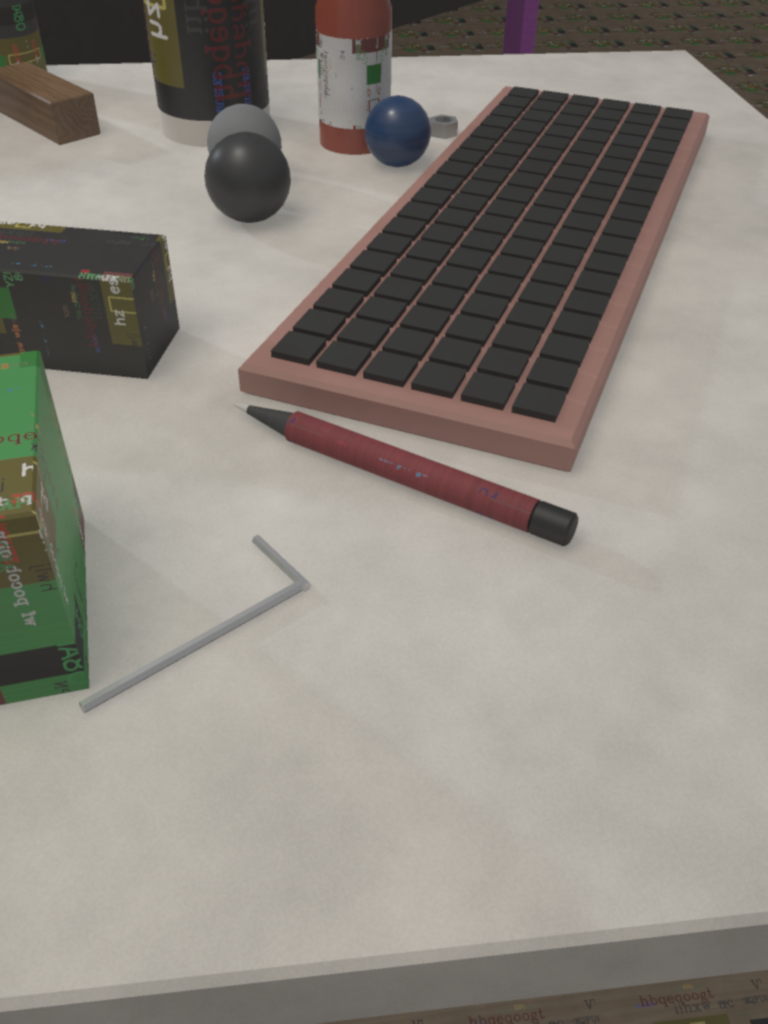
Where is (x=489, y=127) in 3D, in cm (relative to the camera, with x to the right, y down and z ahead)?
(6.0, -22.0, 54.2)

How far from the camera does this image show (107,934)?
21.0 cm

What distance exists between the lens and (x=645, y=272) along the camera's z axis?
0.421 m

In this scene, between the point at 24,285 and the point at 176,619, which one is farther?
the point at 24,285

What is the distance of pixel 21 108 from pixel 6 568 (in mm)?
452

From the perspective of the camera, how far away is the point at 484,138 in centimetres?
53.1

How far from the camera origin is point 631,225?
446 mm

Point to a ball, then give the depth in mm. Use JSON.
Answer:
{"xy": [397, 131], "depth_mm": 513}

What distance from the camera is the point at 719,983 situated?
1097 millimetres

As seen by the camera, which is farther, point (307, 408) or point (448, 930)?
point (307, 408)

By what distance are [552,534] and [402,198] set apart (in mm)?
243

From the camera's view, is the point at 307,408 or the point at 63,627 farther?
the point at 307,408

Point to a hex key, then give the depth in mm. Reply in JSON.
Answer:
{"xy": [209, 634], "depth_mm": 271}

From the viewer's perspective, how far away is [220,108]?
546mm

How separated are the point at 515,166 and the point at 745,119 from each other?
0.201m

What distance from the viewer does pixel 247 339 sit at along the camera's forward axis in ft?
1.307

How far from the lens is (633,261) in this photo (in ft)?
1.395

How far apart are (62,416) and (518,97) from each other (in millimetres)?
374

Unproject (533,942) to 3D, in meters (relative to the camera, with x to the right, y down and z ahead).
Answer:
(0.033, 0.095, 0.210)
